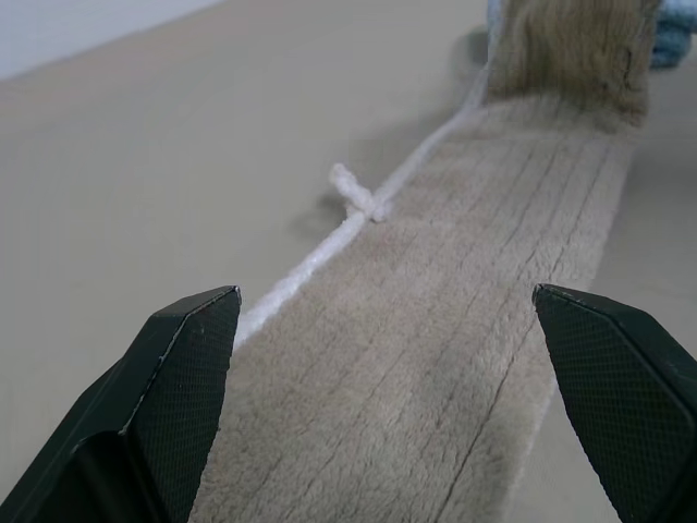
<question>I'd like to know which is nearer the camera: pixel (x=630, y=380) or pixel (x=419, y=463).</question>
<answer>The nearer one is pixel (x=630, y=380).</answer>
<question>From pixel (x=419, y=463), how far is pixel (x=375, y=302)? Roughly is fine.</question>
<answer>I get 6 cm.</answer>
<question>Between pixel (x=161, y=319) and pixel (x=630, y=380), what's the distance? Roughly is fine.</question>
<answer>Straight line: 8 cm.</answer>
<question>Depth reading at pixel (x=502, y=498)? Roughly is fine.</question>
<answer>Depth: 11 cm.</answer>
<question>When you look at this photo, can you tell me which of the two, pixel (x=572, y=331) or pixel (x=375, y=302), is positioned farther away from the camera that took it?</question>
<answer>Pixel (x=375, y=302) is further away.</answer>
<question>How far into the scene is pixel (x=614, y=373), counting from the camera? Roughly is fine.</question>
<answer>Its depth is about 7 cm.</answer>
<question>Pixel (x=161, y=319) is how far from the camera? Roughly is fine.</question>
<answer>About 8 cm from the camera.</answer>
